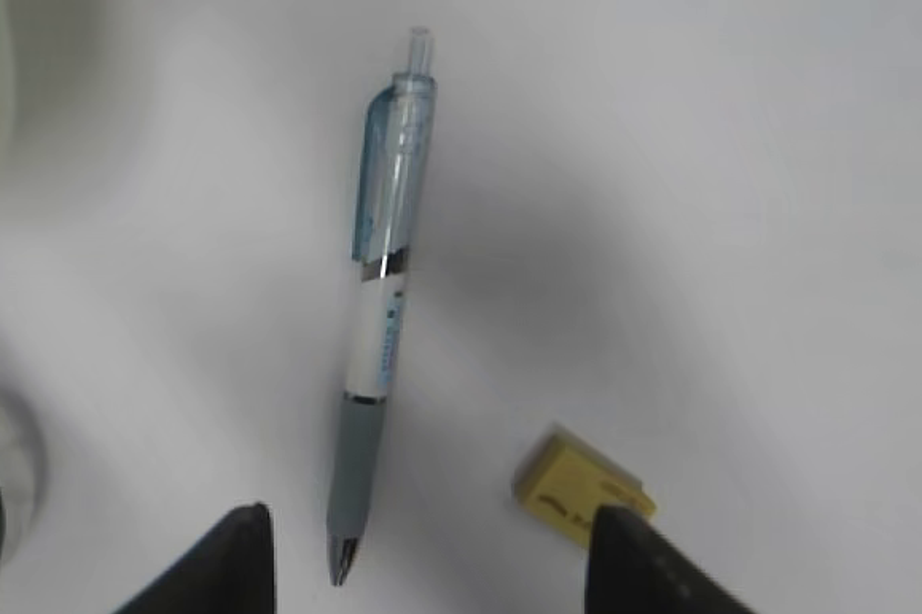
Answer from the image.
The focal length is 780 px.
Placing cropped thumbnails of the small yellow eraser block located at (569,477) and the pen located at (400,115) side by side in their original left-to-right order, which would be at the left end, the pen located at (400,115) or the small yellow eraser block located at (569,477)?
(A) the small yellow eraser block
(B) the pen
B
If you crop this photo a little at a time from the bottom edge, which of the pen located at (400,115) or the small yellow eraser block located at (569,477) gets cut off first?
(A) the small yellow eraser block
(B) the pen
A
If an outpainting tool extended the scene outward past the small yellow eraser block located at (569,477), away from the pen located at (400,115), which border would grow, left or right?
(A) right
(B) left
A
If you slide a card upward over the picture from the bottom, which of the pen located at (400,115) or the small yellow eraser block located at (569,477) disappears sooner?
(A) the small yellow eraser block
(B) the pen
A
